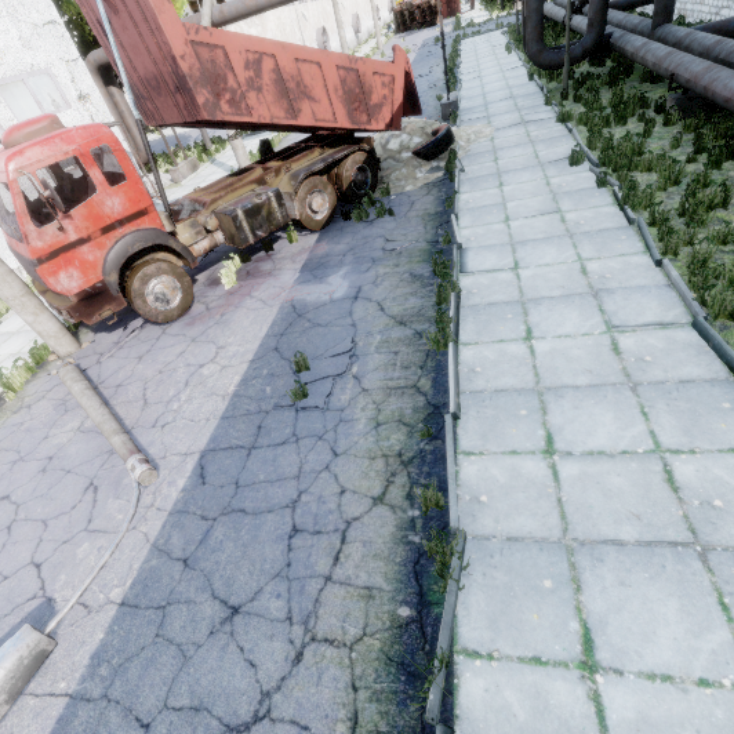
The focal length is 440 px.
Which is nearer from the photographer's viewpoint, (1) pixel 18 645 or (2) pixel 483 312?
(1) pixel 18 645

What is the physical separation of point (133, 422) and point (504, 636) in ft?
19.7

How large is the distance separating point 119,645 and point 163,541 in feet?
3.50

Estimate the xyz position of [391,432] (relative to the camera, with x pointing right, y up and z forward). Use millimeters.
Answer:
(292, -820, 5552)

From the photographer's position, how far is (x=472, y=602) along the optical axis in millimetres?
3872

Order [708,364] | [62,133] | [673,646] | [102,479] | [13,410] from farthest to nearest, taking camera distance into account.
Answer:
[13,410] > [62,133] > [102,479] > [708,364] > [673,646]

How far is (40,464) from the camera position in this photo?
6644mm

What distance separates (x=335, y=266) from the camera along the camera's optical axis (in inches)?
374

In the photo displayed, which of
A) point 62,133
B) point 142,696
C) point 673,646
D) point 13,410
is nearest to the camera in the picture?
point 673,646

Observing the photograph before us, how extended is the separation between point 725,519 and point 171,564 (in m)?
5.38

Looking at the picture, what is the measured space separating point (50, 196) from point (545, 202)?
917 centimetres

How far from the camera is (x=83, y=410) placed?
24.6ft

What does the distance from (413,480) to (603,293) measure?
4136 mm

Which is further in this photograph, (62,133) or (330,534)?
(62,133)

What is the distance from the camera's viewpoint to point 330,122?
10.2m

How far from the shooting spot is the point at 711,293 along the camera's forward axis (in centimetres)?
576

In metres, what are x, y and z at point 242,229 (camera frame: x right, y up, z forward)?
(-2.71, 2.96, 9.41)

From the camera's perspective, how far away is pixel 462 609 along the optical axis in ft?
12.6

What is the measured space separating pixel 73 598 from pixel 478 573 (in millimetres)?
4132

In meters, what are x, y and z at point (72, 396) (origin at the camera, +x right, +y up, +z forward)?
(-5.44, -0.55, 7.94)

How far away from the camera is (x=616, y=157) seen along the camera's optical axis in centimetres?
959

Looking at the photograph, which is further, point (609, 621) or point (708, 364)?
point (708, 364)

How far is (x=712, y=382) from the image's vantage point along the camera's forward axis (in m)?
5.06
